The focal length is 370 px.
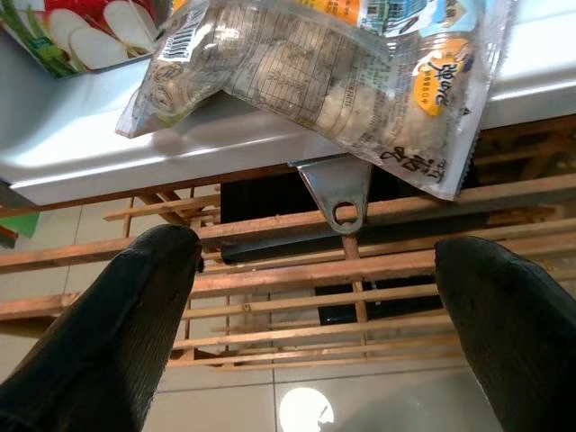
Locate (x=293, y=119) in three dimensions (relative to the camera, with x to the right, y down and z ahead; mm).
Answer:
(2, -36, 140)

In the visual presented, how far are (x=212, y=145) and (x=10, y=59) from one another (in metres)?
0.127

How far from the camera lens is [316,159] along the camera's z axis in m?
0.170

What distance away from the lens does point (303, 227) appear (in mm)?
198

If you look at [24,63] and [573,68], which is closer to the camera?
[573,68]

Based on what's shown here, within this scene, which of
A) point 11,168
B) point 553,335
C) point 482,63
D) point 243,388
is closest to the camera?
point 553,335

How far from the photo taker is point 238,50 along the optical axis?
0.450 ft

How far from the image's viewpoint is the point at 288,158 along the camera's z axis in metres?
0.170

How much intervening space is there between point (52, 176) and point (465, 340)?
0.208 metres

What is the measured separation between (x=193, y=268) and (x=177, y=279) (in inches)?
0.53

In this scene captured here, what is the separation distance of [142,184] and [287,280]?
9.2cm

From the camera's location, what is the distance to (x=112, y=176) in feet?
0.621

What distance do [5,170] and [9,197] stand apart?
0.018 metres

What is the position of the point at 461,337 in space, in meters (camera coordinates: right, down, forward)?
(0.043, 0.031, 0.090)

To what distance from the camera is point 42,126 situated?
0.202m

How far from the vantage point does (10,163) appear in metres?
0.188

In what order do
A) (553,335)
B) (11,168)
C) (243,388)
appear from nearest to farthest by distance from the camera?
(553,335) → (11,168) → (243,388)

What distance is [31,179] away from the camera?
0.641ft

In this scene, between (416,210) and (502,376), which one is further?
(416,210)

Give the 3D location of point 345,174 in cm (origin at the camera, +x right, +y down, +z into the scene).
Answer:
(2.7, -1.8, 17.0)

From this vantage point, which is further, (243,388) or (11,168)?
(243,388)

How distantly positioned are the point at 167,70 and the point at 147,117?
24 mm

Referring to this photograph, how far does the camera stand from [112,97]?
21.1 centimetres
